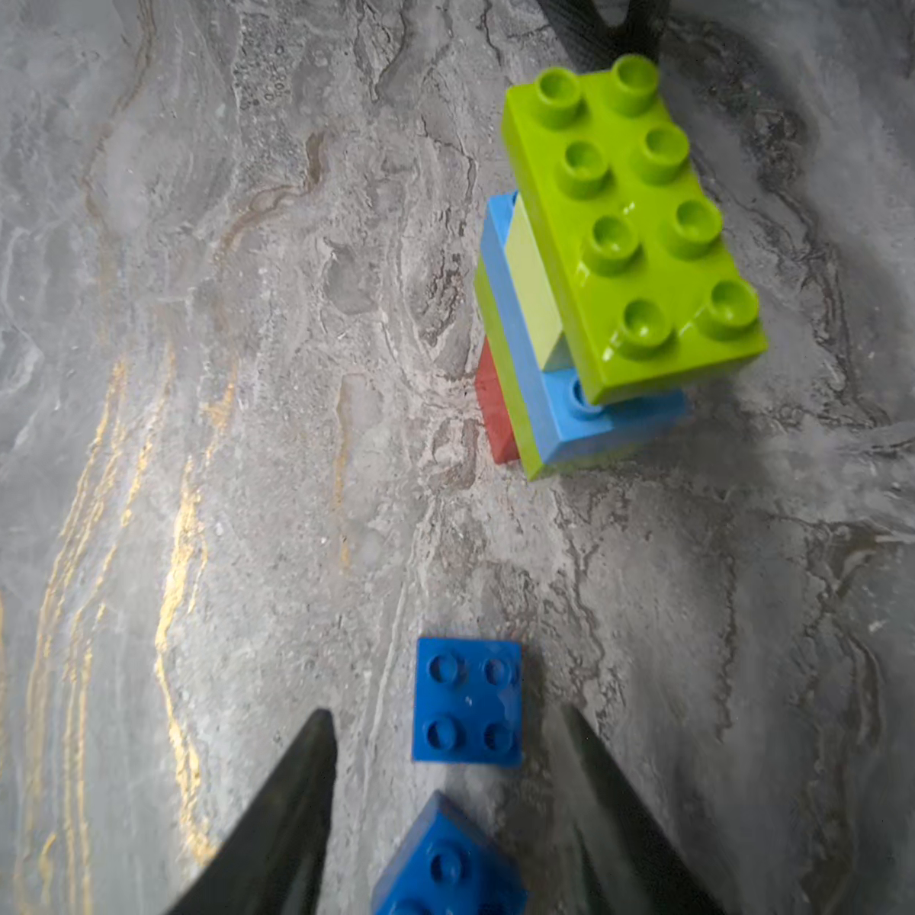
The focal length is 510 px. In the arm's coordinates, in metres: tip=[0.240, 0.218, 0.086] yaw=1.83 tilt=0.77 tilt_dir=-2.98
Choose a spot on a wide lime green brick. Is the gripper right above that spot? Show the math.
Wide lime green brick: pixel (657, 303)
Where the gripper would land: (433, 697)
Error right in the image ≈ 0.032 m
Error up in the image ≈ 0.069 m
Image right, in the arm's axes = (cos(yaw), sin(yaw)) = (cos(1.83), sin(1.83)) = (-0.256, 0.967)
Image up, in the arm's axes = (-sin(yaw), cos(yaw)) = (-0.967, -0.256)
Move = error right × image right + error up × image up = 0.032 × (-0.256, 0.967) + 0.069 × (-0.967, -0.256) = (-0.075, 0.013) m
Target = tip + move = (0.240, 0.218) + (-0.075, 0.013) = (0.165, 0.231) m
Length of the move = √((-0.075)² + 0.013²) = 0.076 m
Lined up (within 0.02 m)? 0.076 ≥ 0.02, so no
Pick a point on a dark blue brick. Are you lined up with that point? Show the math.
Dark blue brick: pixel (469, 672)
Where the gripper would land: (433, 697)
Error right in the image ≈ 0.010 m
Error up in the image ≈ 0.006 m
Image right, in the arm's axes = (cos(yaw), sin(yaw)) = (cos(1.83), sin(1.83)) = (-0.256, 0.967)
Image up, in the arm's axes = (-sin(yaw), cos(yaw)) = (-0.967, -0.256)
Move = error right × image right + error up × image up = 0.010 × (-0.256, 0.967) + 0.006 × (-0.967, -0.256) = (-0.008, 0.008) m
Target = tip + move = (0.240, 0.218) + (-0.008, 0.008) = (0.232, 0.226) m
Length of the move = √((-0.008)² + 0.008²) = 0.011 m
Lined up (within 0.02 m)? 0.011 < 0.02, so yes
